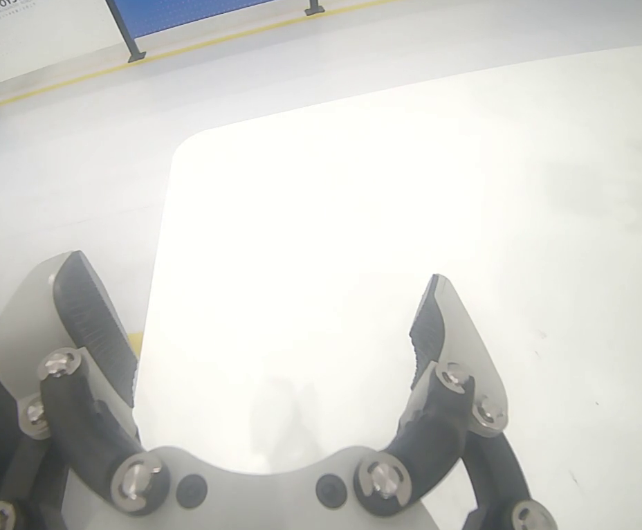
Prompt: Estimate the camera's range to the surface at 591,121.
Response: 382 mm

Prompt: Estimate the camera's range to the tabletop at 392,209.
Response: 332 mm

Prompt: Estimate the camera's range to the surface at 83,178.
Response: 1603 mm

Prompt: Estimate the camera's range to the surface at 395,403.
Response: 229 mm

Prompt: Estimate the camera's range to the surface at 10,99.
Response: 2416 mm

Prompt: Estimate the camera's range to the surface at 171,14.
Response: 2338 mm

